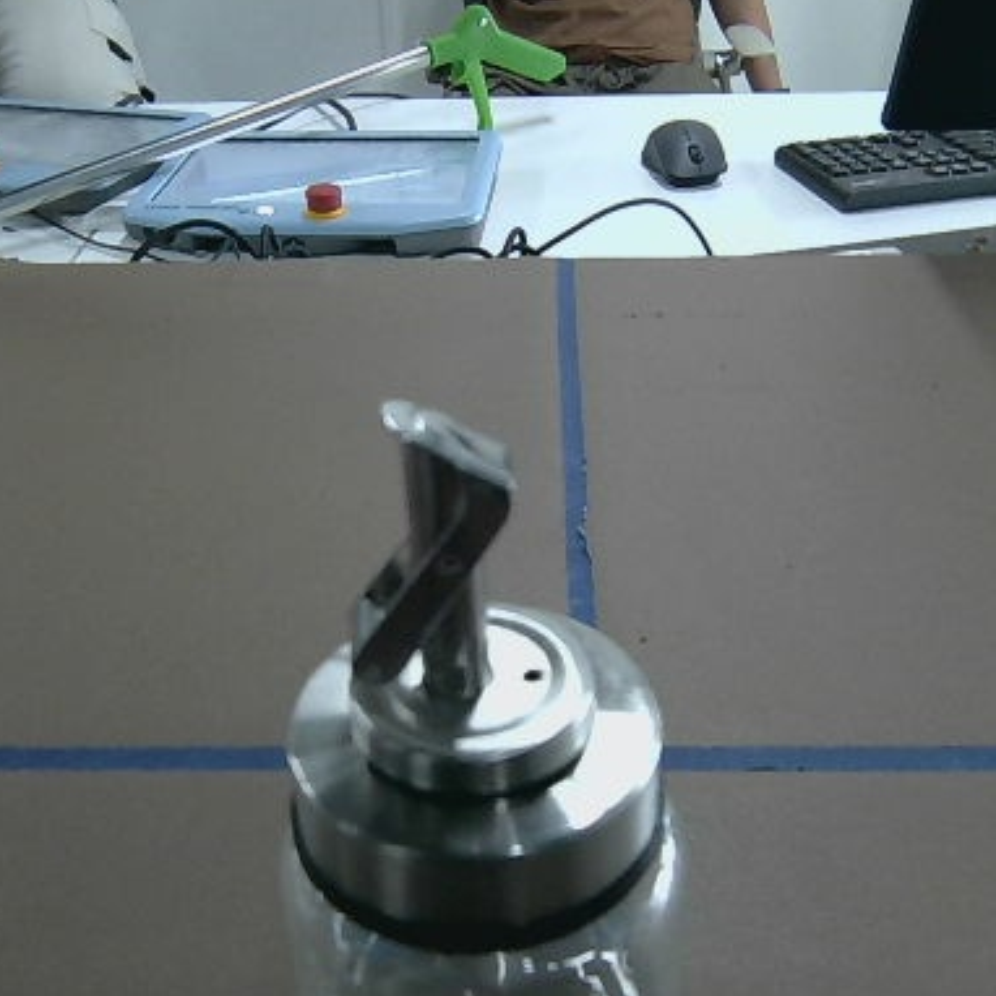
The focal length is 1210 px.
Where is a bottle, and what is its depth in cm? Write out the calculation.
Pixel: (478, 874)
Edges: (295, 787), (660, 787)
Span in pixels = 660 - 295 = 365 px
Real span: about 4.8 cm
Distance from the camera = focal length * real span / span in pixels = 1210 * 4.8 / 365 = 15.9 cm
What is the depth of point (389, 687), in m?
0.157
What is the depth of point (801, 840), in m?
0.355
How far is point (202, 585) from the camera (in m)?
0.461
